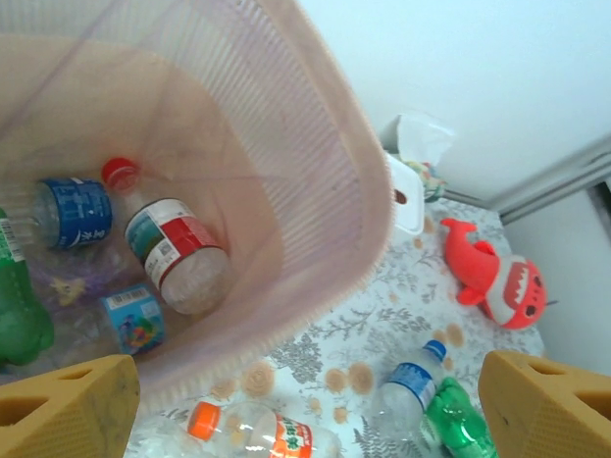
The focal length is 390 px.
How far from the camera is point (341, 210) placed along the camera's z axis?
22.5cm

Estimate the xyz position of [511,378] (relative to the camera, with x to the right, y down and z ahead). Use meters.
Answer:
(0.043, 0.031, 0.080)

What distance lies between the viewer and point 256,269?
0.290 meters

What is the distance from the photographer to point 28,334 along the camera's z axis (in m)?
0.264

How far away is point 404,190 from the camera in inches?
22.83

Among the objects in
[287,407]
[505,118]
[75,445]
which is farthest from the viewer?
[505,118]

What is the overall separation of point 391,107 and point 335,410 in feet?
1.473

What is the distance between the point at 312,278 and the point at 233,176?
0.130 metres

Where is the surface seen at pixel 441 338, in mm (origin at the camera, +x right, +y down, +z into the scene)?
(216, 174, 613)

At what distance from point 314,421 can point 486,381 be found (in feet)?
1.320

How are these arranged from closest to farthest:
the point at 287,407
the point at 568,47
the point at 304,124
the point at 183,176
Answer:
1. the point at 304,124
2. the point at 183,176
3. the point at 287,407
4. the point at 568,47

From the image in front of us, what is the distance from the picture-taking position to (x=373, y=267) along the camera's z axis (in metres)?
0.174

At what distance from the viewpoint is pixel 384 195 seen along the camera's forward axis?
0.668 feet

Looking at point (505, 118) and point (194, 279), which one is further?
point (505, 118)

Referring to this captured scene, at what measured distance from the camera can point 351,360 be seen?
0.508 metres

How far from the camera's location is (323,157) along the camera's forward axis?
0.238 meters

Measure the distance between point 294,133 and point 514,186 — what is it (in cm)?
81.0

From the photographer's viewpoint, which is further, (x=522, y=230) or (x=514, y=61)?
(x=522, y=230)

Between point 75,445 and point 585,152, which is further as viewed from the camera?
point 585,152

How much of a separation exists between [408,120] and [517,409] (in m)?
0.619

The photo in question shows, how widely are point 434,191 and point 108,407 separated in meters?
0.674

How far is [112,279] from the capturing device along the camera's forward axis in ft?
1.177

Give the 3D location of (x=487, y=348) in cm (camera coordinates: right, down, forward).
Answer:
(31.3, 20.6, 66.2)
